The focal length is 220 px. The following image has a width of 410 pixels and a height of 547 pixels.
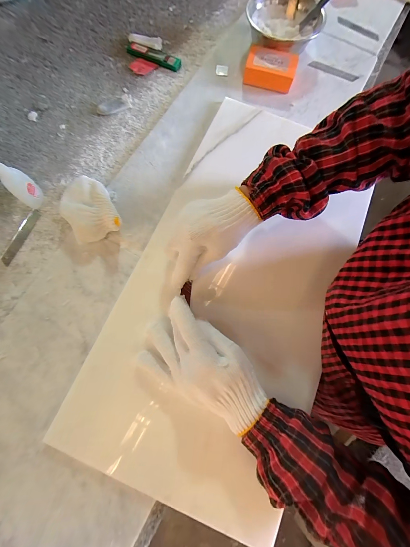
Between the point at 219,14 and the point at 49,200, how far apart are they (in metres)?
0.571

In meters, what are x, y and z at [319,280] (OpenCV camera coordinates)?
(0.172, 0.011, 0.336)

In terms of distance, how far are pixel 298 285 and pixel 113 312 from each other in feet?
0.907

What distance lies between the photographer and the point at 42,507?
0.896 ft

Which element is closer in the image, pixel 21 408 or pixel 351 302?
pixel 351 302

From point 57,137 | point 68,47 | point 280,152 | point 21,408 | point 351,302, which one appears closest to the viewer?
point 351,302

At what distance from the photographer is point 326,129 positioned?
0.262 m

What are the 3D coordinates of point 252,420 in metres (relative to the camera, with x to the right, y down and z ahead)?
(0.053, 0.161, 0.246)

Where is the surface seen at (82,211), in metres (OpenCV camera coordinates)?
(-0.184, -0.093, 0.339)

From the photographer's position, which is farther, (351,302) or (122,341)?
(122,341)

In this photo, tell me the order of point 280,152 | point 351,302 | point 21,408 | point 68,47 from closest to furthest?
point 351,302, point 280,152, point 21,408, point 68,47

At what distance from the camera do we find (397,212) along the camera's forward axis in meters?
0.227

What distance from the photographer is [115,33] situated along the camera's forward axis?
1.629ft

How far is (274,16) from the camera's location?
17.81 inches

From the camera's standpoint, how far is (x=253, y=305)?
33.3 centimetres

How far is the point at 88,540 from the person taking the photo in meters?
0.261

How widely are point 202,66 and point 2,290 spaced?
559 millimetres

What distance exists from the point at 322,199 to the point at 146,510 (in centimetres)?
43.8

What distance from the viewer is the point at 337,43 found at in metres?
0.473

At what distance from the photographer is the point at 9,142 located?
1.357ft

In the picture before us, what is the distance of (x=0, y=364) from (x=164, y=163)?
15.46 inches

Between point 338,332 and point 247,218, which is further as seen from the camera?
point 247,218

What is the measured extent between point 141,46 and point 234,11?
0.240 m
